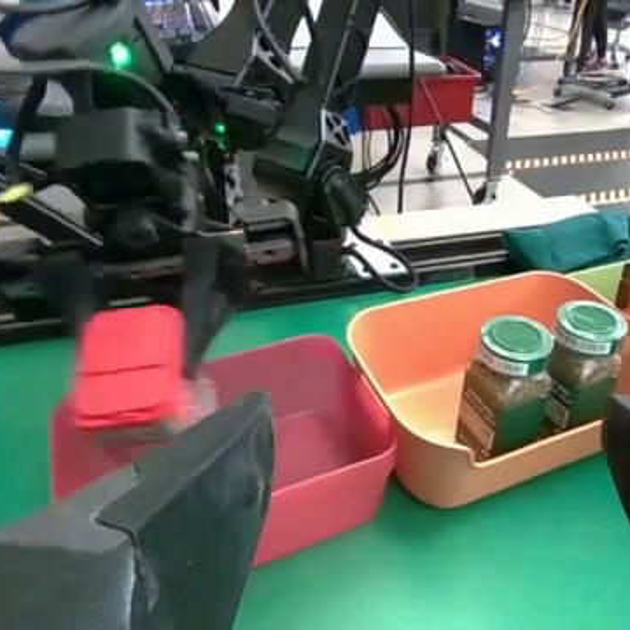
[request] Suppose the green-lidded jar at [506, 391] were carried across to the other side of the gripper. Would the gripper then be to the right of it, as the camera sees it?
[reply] Yes
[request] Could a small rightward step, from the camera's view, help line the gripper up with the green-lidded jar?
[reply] Yes
